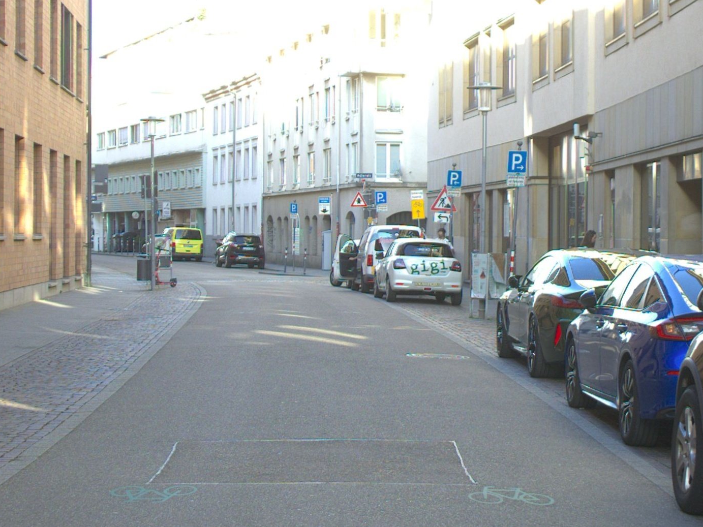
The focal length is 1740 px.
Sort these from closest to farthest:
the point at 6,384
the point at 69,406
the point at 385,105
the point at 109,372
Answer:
the point at 69,406 → the point at 6,384 → the point at 109,372 → the point at 385,105

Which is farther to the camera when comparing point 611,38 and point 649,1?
point 611,38

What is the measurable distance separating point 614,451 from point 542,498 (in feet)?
8.09

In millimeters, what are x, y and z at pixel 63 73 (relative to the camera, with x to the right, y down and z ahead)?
(-6699, -4384, 40419)

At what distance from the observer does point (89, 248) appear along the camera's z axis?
4681 cm

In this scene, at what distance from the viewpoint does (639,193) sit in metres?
30.7

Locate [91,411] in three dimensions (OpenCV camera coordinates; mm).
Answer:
(-2231, 1263, 14926)

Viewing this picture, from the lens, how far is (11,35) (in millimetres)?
31646

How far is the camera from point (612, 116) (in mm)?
33940

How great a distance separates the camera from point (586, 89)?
3615cm

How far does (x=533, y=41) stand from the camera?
43818mm

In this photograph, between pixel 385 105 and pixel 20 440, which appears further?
pixel 385 105

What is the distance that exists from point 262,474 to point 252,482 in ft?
0.97

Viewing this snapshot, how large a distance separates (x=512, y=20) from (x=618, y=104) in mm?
13877

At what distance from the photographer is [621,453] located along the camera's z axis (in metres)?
12.4

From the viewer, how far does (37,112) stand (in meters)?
36.5

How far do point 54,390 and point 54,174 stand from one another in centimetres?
2333

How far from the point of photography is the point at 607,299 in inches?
578

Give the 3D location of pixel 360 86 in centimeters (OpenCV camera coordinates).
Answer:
(35, -732, 7233)

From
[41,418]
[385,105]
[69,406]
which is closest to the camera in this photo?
[41,418]

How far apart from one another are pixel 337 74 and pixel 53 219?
125ft

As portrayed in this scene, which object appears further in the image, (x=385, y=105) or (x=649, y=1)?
(x=385, y=105)

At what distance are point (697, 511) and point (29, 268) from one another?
1062 inches
